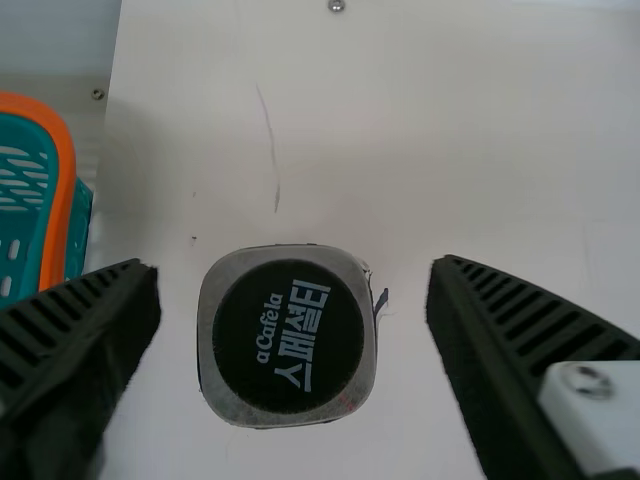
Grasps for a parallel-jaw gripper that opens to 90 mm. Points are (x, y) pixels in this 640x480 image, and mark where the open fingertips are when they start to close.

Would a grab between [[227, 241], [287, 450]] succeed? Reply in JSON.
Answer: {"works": true}

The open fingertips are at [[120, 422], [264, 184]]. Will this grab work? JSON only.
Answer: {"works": false, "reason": "slips"}

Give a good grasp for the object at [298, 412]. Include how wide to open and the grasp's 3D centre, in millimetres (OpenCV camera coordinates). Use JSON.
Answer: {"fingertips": [[161, 336], [393, 328]], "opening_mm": 76, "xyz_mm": [-13, 32, 128]}

